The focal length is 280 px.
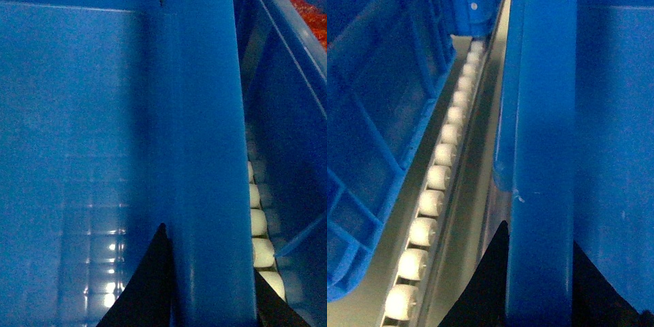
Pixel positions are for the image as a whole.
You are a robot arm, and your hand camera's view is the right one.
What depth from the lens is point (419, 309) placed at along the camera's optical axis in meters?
0.269

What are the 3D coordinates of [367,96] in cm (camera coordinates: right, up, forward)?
(-11.0, 6.0, 25.4)

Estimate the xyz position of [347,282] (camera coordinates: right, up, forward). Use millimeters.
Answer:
(-130, -109, 255)

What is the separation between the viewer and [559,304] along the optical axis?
0.254 ft

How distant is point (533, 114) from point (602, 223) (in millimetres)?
169

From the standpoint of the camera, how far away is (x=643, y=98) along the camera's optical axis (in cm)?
23.6

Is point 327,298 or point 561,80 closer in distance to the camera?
point 561,80

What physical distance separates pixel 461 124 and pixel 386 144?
0.130m

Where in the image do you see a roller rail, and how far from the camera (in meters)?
[437, 174], 0.344 meters

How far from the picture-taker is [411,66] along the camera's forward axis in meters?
0.340

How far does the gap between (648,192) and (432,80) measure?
1.030ft

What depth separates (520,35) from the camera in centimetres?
7.8

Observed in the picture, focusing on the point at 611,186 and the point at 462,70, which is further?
the point at 462,70

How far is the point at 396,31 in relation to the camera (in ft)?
0.959

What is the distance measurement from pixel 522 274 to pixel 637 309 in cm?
17.7

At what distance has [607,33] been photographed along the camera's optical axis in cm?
25.3

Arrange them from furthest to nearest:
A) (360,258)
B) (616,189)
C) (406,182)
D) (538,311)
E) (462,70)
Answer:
(462,70) > (406,182) > (360,258) > (616,189) > (538,311)

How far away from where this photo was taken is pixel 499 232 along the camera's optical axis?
0.271 feet
